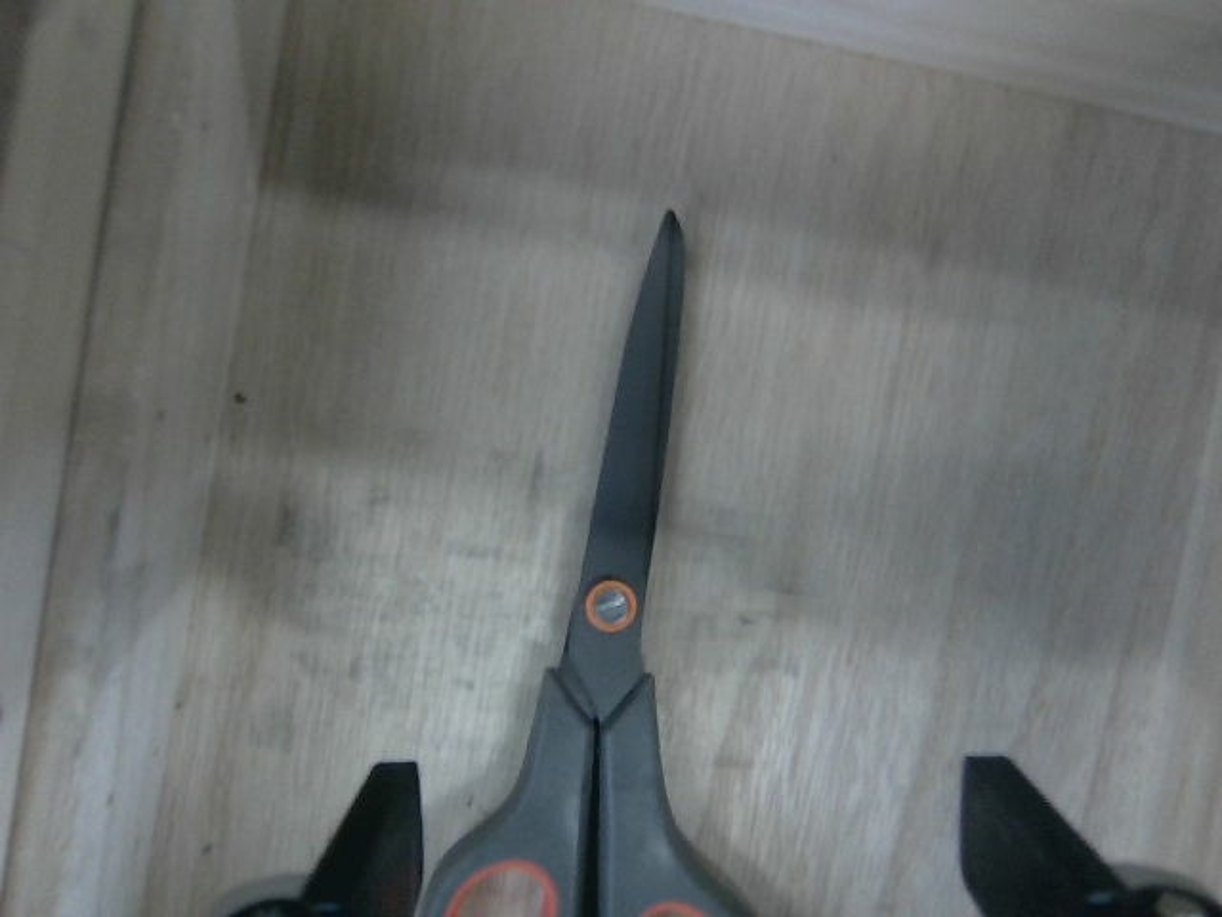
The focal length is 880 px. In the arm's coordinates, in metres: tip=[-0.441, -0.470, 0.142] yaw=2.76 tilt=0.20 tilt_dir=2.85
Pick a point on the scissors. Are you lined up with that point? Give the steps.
Scissors: pixel (583, 826)
Where the gripper would land: (653, 729)
Gap right in the picture ~ -0.015 m
Gap up in the picture ~ -0.020 m
Picture right, in the arm's axes = (cos(yaw), sin(yaw)) = (cos(2.76), sin(2.76)) = (-0.928, 0.372)
Picture up, in the arm's axes = (-sin(yaw), cos(yaw)) = (-0.372, -0.928)
Move = gap right * picture right + gap up * picture up = -0.015 * (-0.928, 0.372) + (-0.020) * (-0.372, -0.928) = (0.021, 0.013) m
Goal = tip + move = (-0.441, -0.470) + (0.021, 0.013) = (-0.420, -0.457) m
Length of the move = sqrt(0.021**2 + 0.013**2) = 0.025 m
Lined up (within 0.02 m)? 0.025 >= 0.02, so no
